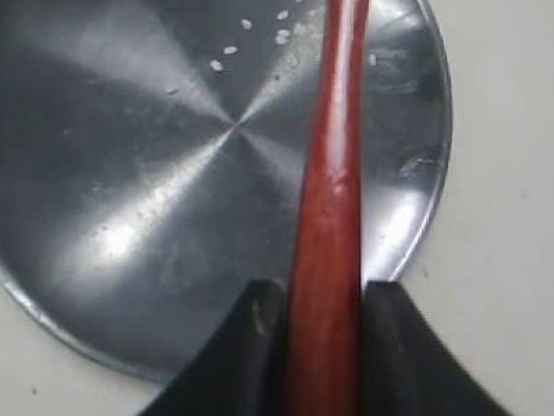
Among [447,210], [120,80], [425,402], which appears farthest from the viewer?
[447,210]

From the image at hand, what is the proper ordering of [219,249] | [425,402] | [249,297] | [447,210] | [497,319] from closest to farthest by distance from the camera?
[425,402] < [249,297] < [219,249] < [447,210] < [497,319]

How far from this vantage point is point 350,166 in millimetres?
114

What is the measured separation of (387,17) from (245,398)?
241 millimetres

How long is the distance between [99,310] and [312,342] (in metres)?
0.170

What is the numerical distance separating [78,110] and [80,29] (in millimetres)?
29

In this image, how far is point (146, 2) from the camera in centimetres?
25.5

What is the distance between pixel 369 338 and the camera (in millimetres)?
102

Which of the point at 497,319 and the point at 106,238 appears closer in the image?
the point at 106,238

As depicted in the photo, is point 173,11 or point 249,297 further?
point 173,11

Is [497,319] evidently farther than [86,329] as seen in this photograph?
Yes

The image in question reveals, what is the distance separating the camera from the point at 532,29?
13.65 inches

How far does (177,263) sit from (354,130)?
0.561 feet

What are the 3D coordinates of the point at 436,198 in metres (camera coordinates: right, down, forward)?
(0.073, -0.004, 0.309)

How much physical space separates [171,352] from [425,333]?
0.188 metres

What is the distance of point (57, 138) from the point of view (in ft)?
0.815

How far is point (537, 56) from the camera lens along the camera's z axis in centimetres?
35.1

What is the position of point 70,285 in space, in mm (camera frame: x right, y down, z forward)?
(-73, 27, 255)

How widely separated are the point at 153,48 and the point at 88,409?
0.139 m

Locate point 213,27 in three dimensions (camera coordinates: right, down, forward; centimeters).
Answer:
(-2.5, -7.1, 26.8)

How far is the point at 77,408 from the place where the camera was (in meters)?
0.272

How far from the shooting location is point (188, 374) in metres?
0.088

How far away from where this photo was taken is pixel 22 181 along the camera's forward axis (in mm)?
243
